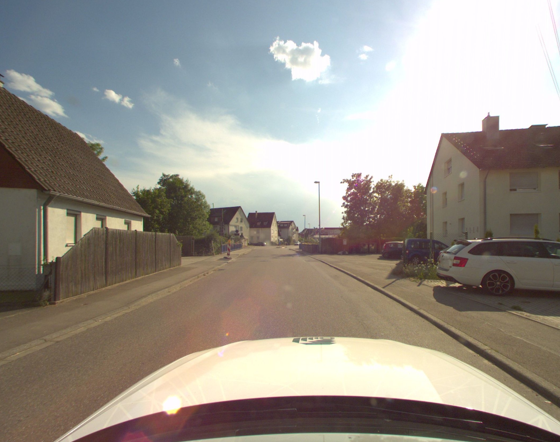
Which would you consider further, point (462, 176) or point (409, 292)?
point (462, 176)

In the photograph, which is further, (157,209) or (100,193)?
(157,209)

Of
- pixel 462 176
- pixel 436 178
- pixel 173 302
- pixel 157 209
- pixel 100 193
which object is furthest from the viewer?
pixel 157 209

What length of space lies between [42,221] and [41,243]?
626 millimetres

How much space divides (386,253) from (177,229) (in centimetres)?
2680

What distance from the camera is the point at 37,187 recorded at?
317 inches

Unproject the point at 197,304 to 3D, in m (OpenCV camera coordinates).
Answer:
(-2.16, 2.25, 7.14)

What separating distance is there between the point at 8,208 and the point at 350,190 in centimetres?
4056

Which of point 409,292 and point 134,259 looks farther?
point 134,259

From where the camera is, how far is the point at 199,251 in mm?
28522

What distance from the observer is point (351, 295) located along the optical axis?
7198 millimetres

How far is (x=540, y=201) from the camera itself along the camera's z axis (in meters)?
14.6

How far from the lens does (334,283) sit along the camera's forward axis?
931cm

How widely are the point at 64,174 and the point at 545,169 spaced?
24779 millimetres

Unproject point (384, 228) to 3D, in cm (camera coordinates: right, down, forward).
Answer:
(1547, 116, 3635)

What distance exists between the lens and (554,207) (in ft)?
47.2

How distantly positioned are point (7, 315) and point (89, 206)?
4325 mm

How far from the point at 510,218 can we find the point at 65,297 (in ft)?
71.4

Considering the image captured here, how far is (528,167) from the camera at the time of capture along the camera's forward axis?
14.9 metres

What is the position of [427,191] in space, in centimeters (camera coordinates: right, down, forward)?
(1665, -322, 2741)

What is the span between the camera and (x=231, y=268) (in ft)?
53.1

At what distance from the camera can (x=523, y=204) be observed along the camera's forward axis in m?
14.9

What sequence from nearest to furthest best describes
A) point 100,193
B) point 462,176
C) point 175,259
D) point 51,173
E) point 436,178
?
point 51,173 < point 100,193 < point 175,259 < point 462,176 < point 436,178
